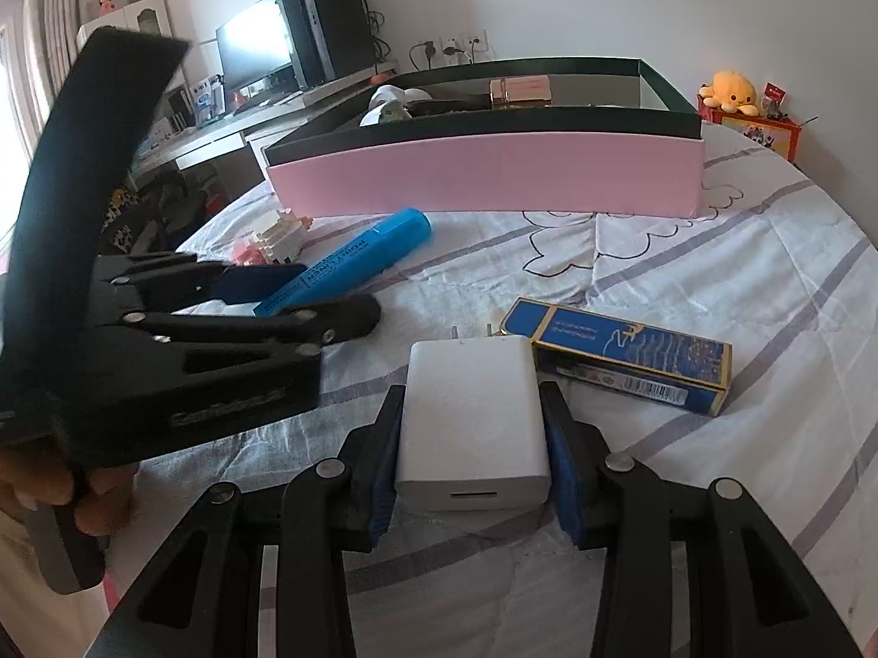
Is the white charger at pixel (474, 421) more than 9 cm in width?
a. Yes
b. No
b.
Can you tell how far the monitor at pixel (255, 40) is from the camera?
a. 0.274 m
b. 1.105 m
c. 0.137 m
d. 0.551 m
b.
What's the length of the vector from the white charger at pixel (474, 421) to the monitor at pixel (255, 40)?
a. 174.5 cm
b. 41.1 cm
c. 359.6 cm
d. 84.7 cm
a.
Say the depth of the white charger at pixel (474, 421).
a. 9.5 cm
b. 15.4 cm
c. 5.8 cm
a.
